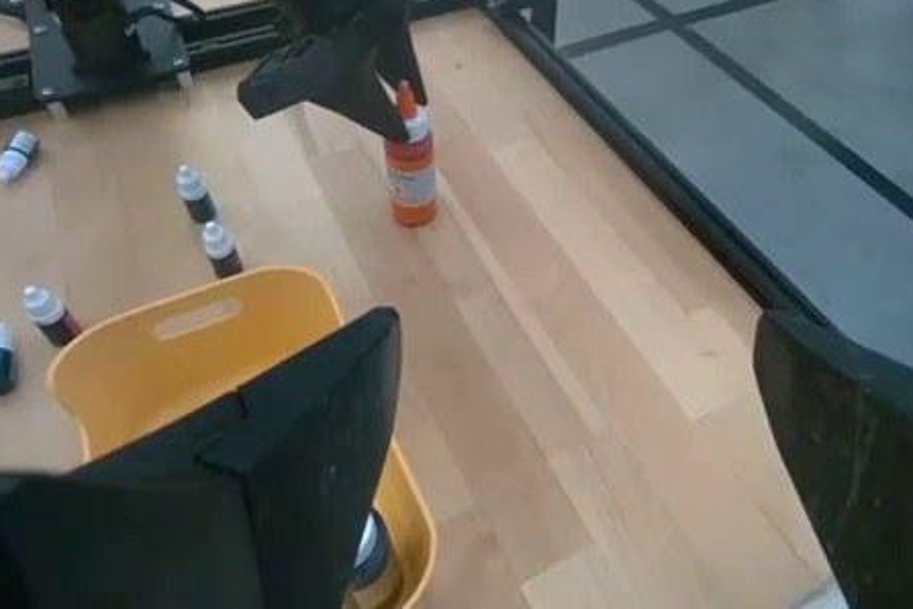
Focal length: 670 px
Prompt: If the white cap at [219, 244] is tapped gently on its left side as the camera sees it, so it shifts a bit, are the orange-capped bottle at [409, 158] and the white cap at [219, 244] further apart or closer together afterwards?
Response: closer together

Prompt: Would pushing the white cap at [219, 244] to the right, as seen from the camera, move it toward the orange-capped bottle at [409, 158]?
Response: yes

